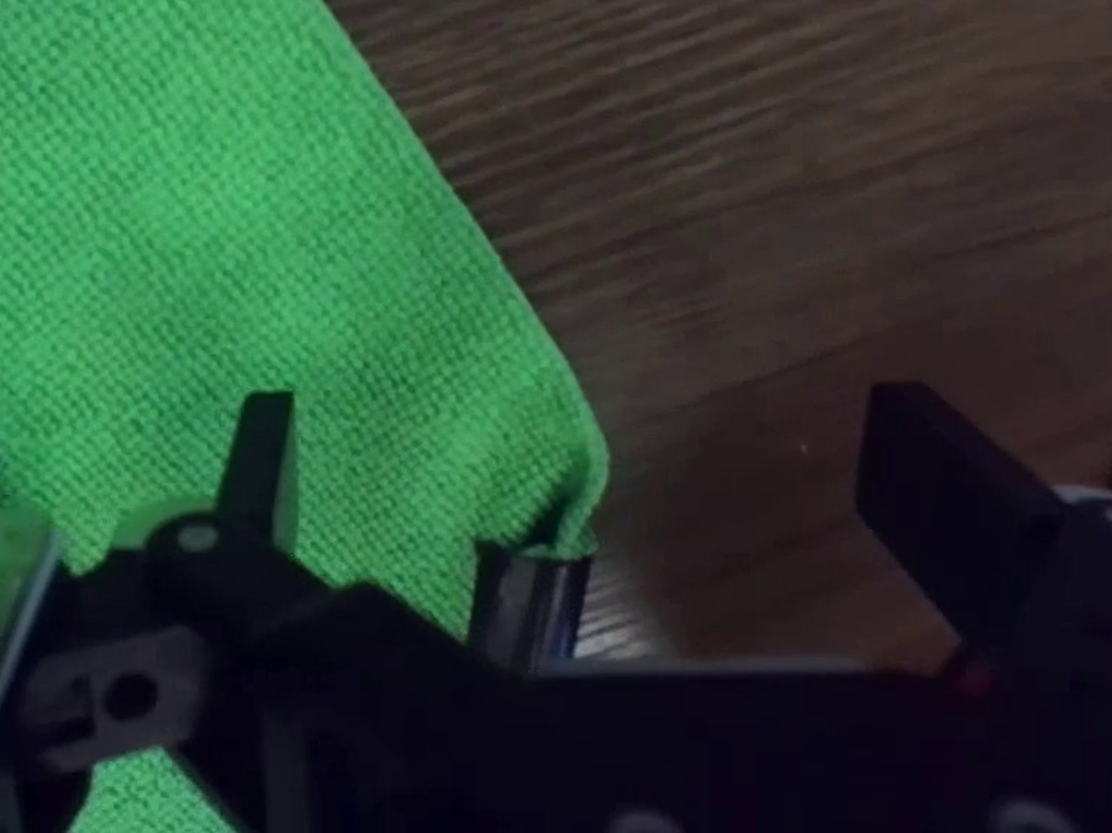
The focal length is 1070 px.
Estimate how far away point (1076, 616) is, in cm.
9.5
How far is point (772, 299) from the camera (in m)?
0.186
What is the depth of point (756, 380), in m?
0.190
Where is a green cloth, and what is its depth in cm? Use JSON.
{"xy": [129, 148], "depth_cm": 16.6}
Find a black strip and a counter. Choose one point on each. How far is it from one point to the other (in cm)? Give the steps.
Black strip: pixel (530, 598), depth ~ 18.4 cm
Counter: pixel (785, 73), depth ~ 17.4 cm
Gap across the image ~ 9.7 cm
Depth gap = 18.4 - 17.4 = 1.0 cm
Total distance = sqrt(gap across the image**2 + depth gap**2) = sqrt(9.7**2 + 1.0**2) = 9.8 cm
